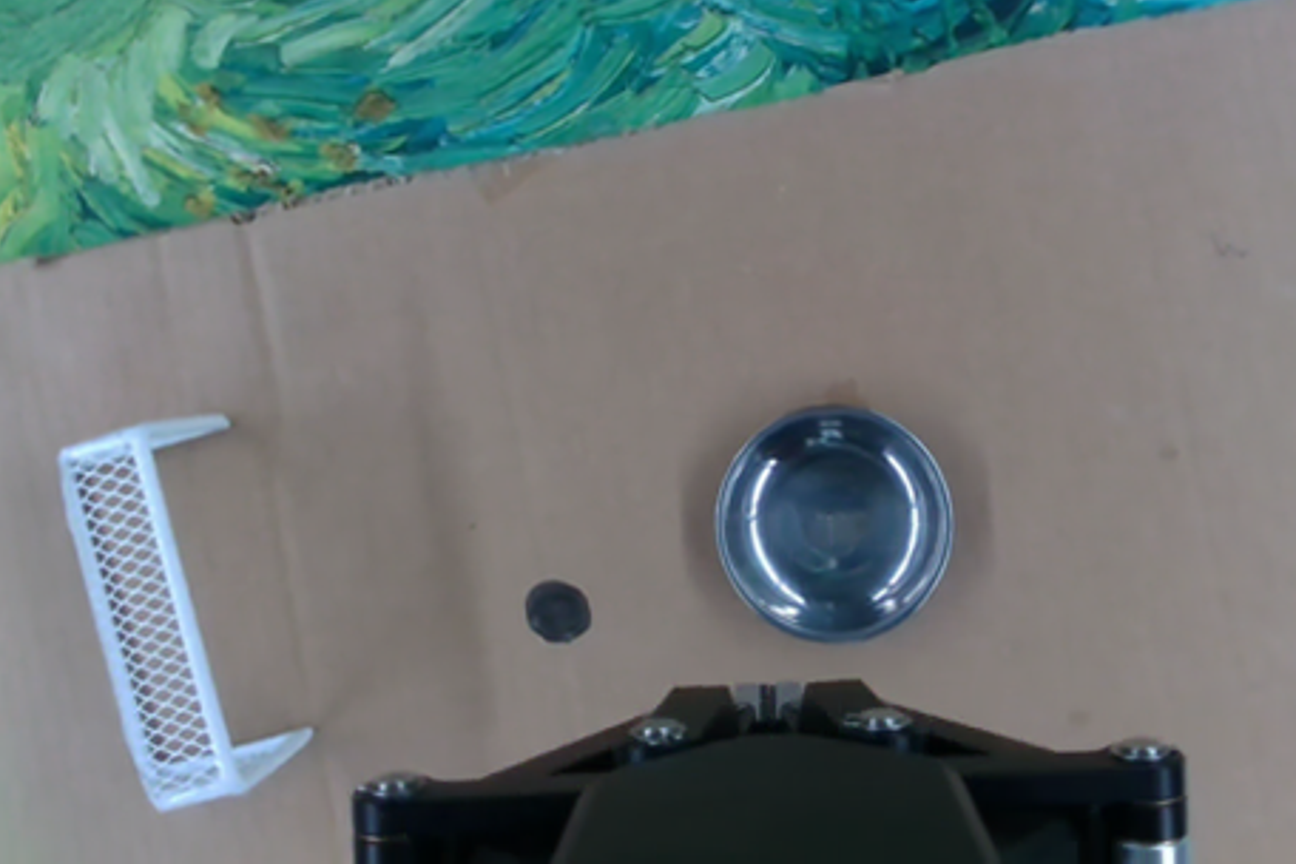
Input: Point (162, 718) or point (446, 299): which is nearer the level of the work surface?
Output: point (446, 299)
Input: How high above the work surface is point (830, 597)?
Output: about 16 mm
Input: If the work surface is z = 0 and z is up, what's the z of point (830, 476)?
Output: about 15 mm
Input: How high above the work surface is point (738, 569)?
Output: about 16 mm
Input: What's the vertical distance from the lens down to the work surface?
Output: about 442 mm
